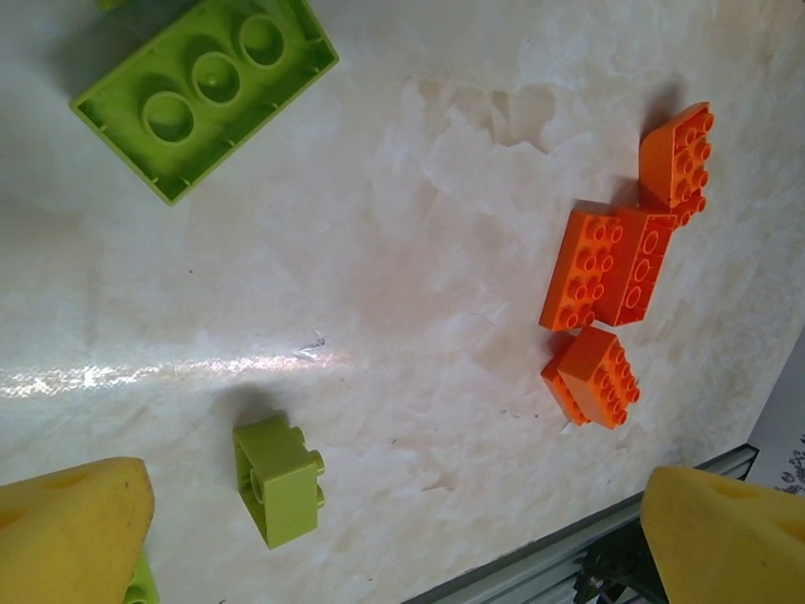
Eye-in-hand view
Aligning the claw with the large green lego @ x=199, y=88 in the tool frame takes 5 centimetres to the left and 7 centimetres up.
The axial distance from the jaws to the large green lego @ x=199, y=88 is 7 centimetres.
